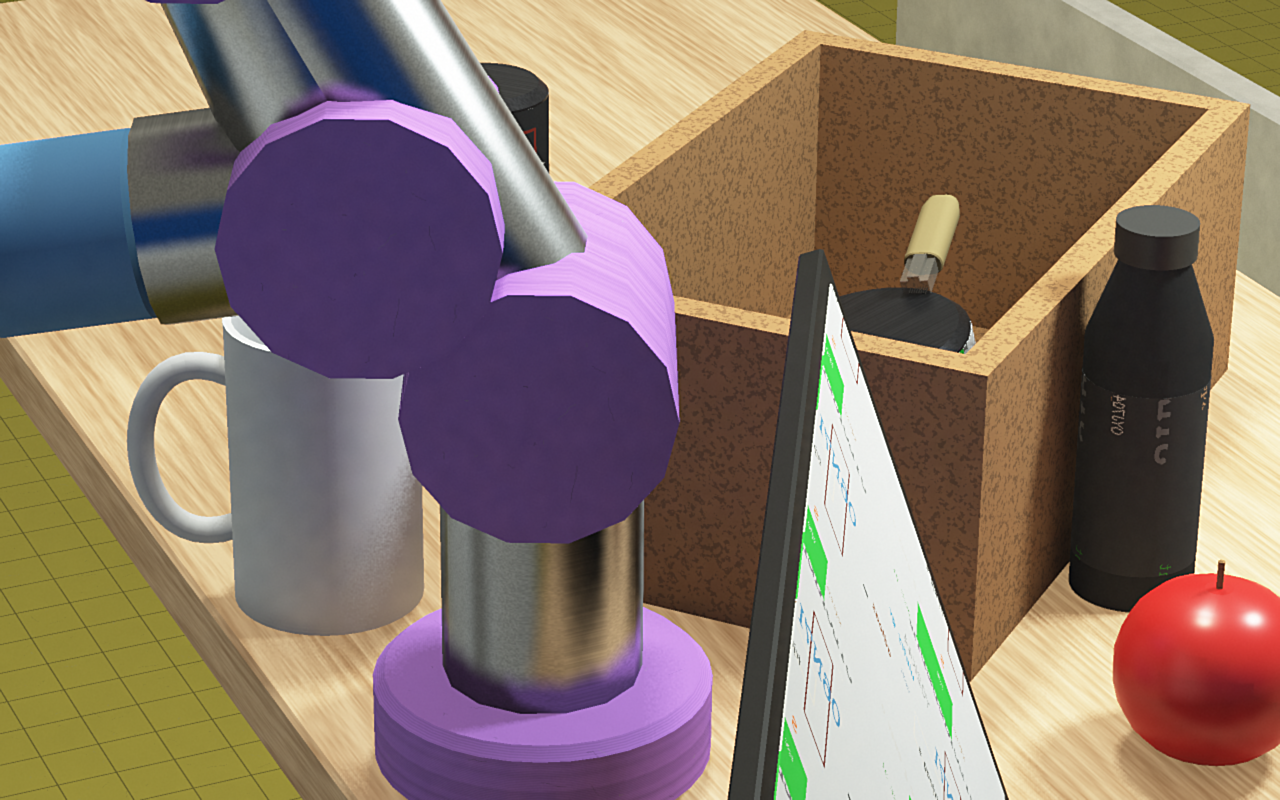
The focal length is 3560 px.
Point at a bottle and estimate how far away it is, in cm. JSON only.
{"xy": [1142, 415], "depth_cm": 128.2}
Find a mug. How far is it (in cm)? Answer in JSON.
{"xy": [298, 488], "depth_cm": 127.1}
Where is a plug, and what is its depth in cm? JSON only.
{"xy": [929, 244], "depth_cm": 143.3}
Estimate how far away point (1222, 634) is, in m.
1.184
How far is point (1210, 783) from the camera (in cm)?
120.7
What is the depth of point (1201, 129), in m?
1.435
